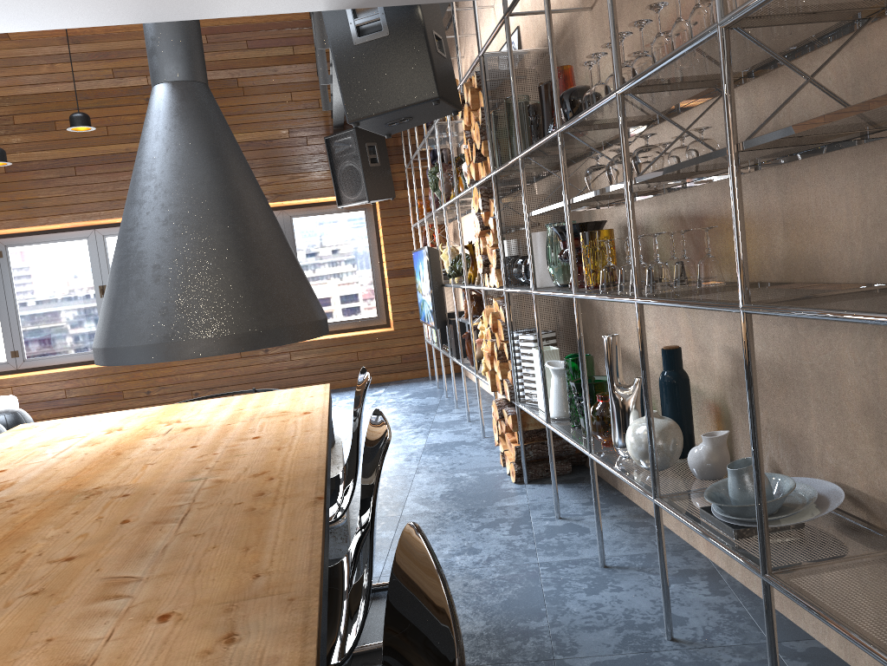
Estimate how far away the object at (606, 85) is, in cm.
244.9
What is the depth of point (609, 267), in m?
2.557
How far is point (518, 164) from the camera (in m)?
4.106
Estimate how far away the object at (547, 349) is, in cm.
397.9
